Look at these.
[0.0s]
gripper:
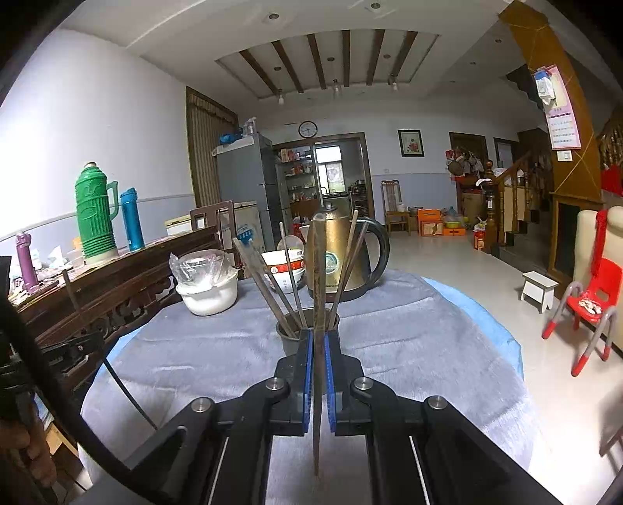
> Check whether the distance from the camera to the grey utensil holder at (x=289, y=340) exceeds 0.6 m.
No
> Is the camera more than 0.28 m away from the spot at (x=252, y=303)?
Yes
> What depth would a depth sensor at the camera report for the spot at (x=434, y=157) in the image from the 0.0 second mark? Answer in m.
That's 3.97 m.
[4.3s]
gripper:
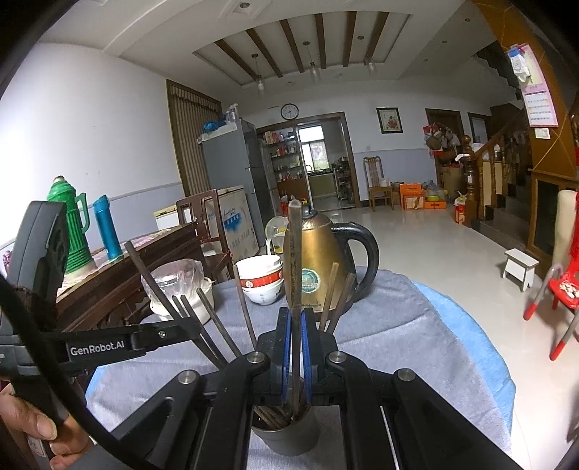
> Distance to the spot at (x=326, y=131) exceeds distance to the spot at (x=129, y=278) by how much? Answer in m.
The spot at (x=326, y=131) sits 3.54 m further back.
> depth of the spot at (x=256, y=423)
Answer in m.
About 0.18 m.
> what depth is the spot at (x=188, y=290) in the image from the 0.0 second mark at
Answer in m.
About 0.54 m.
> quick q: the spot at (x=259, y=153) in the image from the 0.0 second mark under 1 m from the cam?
No
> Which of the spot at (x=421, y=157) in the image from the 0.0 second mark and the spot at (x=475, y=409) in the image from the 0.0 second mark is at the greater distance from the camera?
The spot at (x=421, y=157) in the image from the 0.0 second mark is the more distant one.
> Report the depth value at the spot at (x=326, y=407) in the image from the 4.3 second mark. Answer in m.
Roughly 0.26 m from the viewpoint.
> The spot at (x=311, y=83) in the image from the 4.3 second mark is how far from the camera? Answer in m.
I'd estimate 3.37 m.
